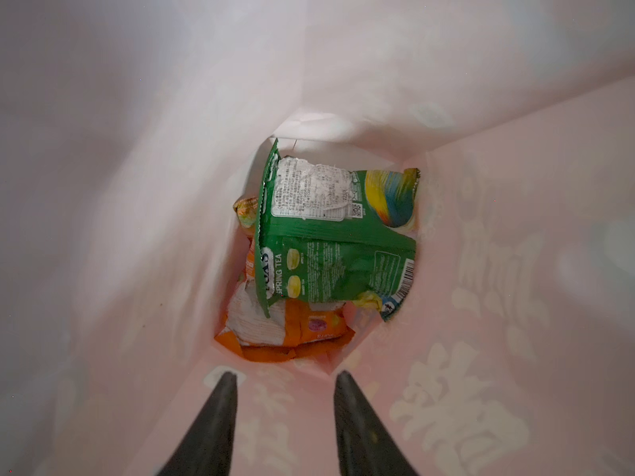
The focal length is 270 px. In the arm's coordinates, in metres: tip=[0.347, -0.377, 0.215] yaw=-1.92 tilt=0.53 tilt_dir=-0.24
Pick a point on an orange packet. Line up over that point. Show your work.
Orange packet: pixel (297, 333)
Where the gripper would land: (292, 304)
Gap right in the image: about 0.004 m
Gap up in the image: about -0.024 m
Image right, in the arm's axes = (cos(yaw), sin(yaw)) = (cos(-1.92), sin(-1.92)) = (-0.342, -0.940)
Image up, in the arm's axes = (-sin(yaw), cos(yaw)) = (0.940, -0.342)
Move = gap right * image right + gap up * image up = 0.004 * (-0.342, -0.940) + (-0.024) * (0.940, -0.342) = (-0.024, 0.004) m
New position = tip + move = (0.347, -0.377) + (-0.024, 0.004) = (0.323, -0.373) m
Distance to move = sqrt((-0.024)^2 + 0.004^2) = 0.024 m
Lined up to begin with (within 0.02 m)? 0.024 >= 0.02, so no
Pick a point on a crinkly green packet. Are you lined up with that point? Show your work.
Crinkly green packet: pixel (338, 255)
Where the gripper would land: (292, 304)
Gap right in the image: about 0.038 m
Gap up in the image: about 0.041 m
Image right, in the arm's axes = (cos(yaw), sin(yaw)) = (cos(-1.92), sin(-1.92)) = (-0.342, -0.940)
Image up, in the arm's axes = (-sin(yaw), cos(yaw)) = (0.940, -0.342)
Move = gap right * image right + gap up * image up = 0.038 * (-0.342, -0.940) + 0.041 * (0.940, -0.342) = (0.026, -0.050) m
New position = tip + move = (0.347, -0.377) + (0.026, -0.050) = (0.373, -0.427) m
Distance to move = sqrt(0.026^2 + (-0.050)^2) = 0.056 m
Lined up (within 0.02 m)? 0.056 >= 0.02, so no
